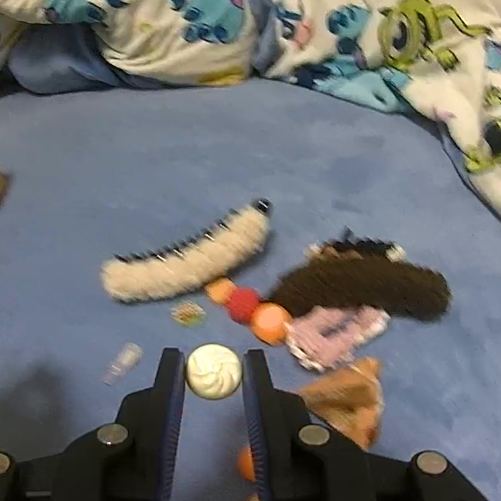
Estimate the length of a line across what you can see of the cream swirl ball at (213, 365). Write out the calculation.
Physical span ~ 1.8 cm
Endpoints: (213, 343), (213, 400)
Span in pixels = 400 - 343 = 57 px
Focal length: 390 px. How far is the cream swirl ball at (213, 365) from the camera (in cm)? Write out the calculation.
Distance = focal length * physical span / span in pixels = 390 * 1.8 / 57 = 12.3 cm
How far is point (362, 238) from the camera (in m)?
0.309
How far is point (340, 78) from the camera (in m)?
0.524
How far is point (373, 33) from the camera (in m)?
0.482
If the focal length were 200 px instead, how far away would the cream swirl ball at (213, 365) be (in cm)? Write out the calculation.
Distance = focal length * physical span / span in pixels = 200 * 1.8 / 57 = 6.3 cm
